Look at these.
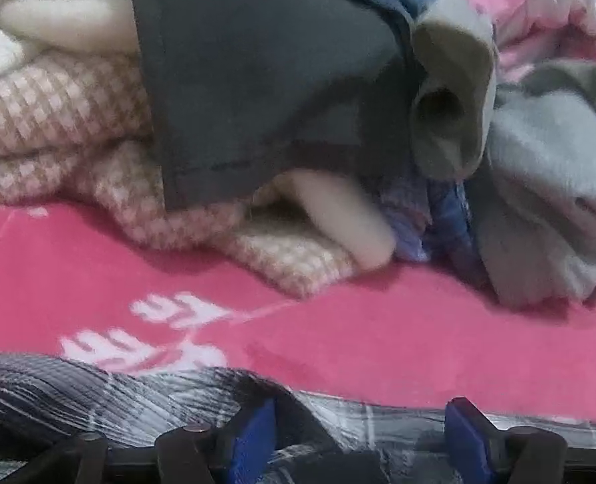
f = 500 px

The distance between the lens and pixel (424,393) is 21.4 cm.
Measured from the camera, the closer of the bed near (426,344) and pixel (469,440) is pixel (469,440).
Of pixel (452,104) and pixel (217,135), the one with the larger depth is pixel (452,104).
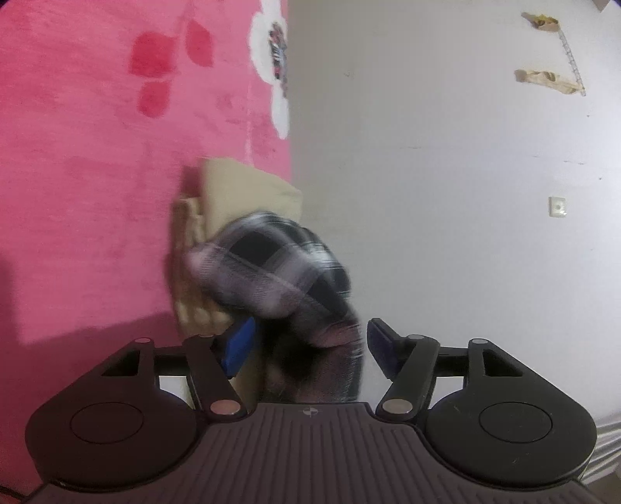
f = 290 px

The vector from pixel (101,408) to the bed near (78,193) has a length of 10.4 cm.
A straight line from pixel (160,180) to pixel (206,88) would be 9.5 cm long.
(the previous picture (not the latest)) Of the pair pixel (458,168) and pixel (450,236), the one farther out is pixel (450,236).
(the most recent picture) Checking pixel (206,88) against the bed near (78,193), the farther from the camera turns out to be pixel (206,88).
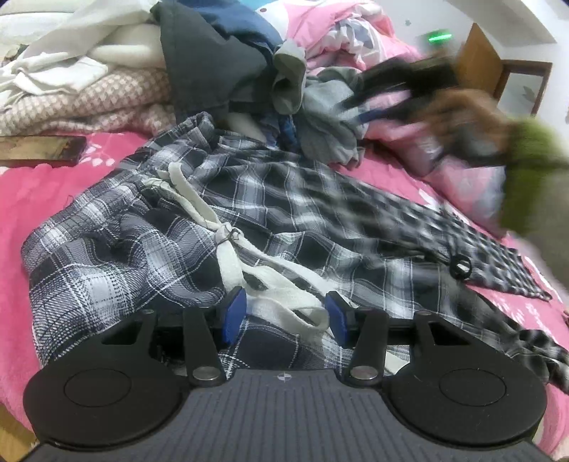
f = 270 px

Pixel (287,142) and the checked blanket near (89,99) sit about 31.6 cm from each other.
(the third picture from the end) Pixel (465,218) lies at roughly 34.3 cm from the camera.
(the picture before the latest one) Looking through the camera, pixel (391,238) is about 103.0 cm away.
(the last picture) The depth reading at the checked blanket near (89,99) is 22.2 cm.
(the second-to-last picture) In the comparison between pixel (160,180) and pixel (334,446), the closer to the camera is pixel (334,446).
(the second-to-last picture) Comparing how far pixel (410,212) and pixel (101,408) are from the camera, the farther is pixel (410,212).
